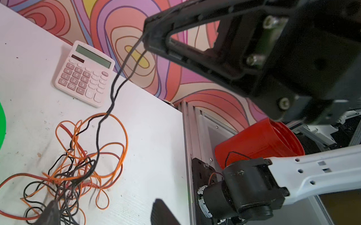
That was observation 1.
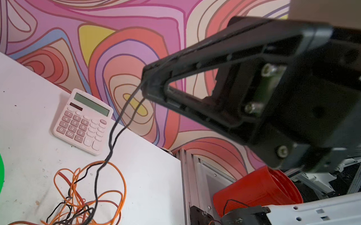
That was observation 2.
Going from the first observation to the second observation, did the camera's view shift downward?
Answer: No.
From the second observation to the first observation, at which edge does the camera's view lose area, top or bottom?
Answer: Top.
